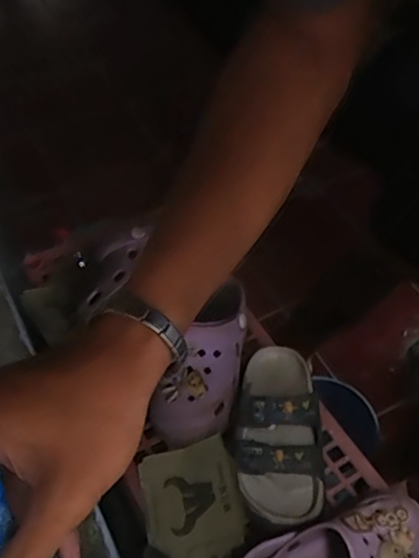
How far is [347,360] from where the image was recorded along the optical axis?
1.185m

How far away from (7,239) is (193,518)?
1.205 meters

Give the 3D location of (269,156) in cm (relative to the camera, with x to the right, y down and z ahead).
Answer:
(3.4, -6.8, 31.4)

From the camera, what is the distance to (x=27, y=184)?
1644 millimetres

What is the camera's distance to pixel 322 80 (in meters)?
0.336

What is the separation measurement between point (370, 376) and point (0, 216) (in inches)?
41.86

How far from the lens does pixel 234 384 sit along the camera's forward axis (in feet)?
1.879

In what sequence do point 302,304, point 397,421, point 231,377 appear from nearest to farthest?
point 231,377 < point 302,304 < point 397,421

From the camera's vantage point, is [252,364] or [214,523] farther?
[252,364]

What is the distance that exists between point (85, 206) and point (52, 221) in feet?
0.405

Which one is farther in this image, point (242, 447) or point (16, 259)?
point (16, 259)

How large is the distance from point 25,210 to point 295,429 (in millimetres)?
1281

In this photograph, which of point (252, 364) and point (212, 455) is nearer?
point (212, 455)

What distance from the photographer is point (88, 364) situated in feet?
0.760

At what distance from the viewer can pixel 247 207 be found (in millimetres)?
301

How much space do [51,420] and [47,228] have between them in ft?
4.929

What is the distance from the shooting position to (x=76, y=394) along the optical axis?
22.4 cm

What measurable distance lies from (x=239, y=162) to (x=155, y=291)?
102 millimetres

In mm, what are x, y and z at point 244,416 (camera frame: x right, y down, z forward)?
(34, 133, 530)

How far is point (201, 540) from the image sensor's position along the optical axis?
19.48 inches

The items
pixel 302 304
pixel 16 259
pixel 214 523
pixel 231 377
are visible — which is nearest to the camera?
pixel 214 523

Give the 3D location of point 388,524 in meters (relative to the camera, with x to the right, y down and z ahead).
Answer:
(0.150, 0.206, 0.457)

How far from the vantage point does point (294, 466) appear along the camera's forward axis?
0.499 m
